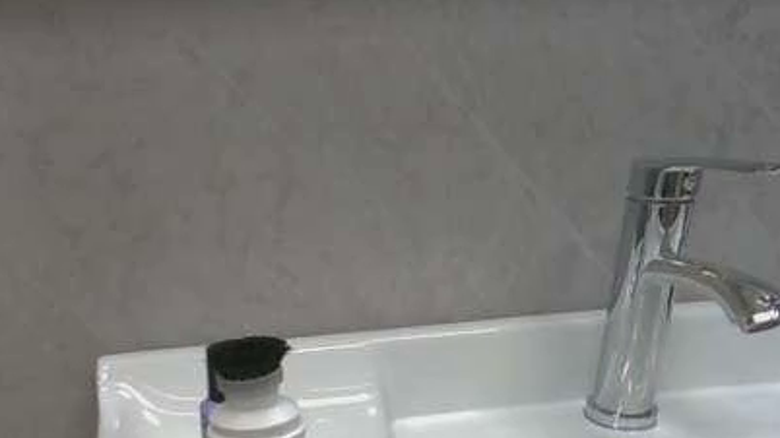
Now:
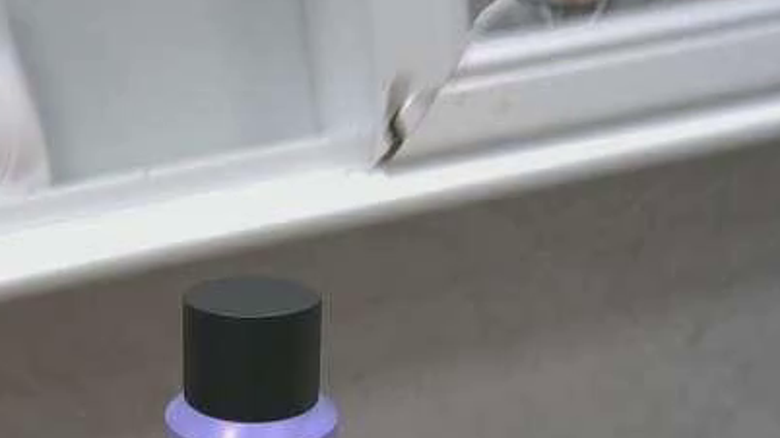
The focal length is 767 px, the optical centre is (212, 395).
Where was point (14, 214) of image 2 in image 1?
out of view
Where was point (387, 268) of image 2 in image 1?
out of view
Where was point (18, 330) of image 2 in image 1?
out of view
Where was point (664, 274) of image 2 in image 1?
out of view
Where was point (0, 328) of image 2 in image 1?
out of view
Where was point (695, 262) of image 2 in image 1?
out of view
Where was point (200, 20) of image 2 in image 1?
out of view
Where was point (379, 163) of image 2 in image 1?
out of view
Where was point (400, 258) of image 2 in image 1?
out of view
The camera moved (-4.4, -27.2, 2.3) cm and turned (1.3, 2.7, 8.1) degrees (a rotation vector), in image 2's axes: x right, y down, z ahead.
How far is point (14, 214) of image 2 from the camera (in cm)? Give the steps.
In image 1: out of view, so can't triangulate
Depth by eye ≈ 39.2 cm
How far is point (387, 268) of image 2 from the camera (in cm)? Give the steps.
In image 1: out of view, so can't triangulate
Depth by eye ≈ 49.1 cm
